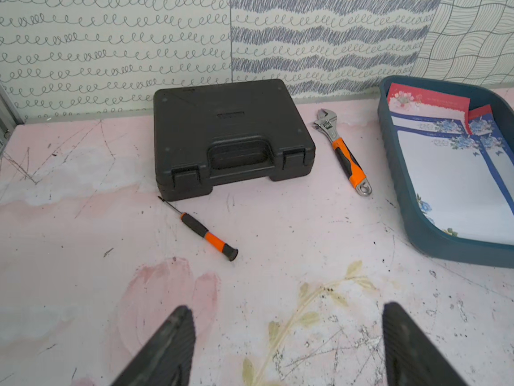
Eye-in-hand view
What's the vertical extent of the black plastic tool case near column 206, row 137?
About 0.063 m
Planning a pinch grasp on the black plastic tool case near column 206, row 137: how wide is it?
About 0.222 m
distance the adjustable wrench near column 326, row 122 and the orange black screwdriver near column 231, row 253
About 0.298 m
